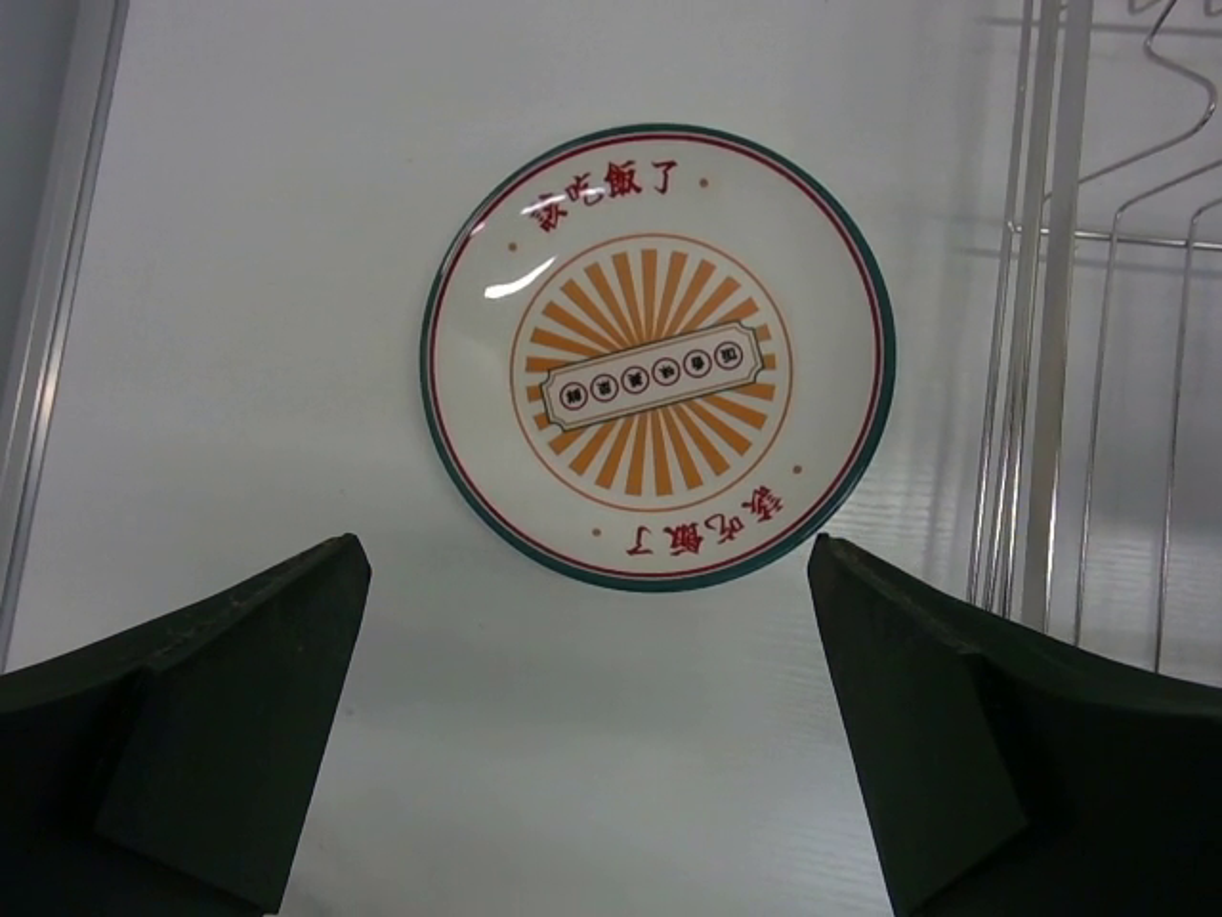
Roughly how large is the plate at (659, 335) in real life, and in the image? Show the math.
Actual span ≈ 20.3 cm
Edge pixels: (421, 357), (894, 357)
Apparent span = 894 − 421 = 473 px
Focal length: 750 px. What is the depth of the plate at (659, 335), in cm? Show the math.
Distance = focal length × actual span / apparent span = 750 × 20.3 / 473 = 32.2 cm
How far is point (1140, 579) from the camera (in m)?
0.31
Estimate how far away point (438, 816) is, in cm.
32.6
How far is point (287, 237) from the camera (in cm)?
35.6
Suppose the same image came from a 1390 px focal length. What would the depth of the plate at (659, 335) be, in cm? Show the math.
Distance = focal length × actual span / apparent span = 1390 × 20.3 / 473 = 59.7 cm
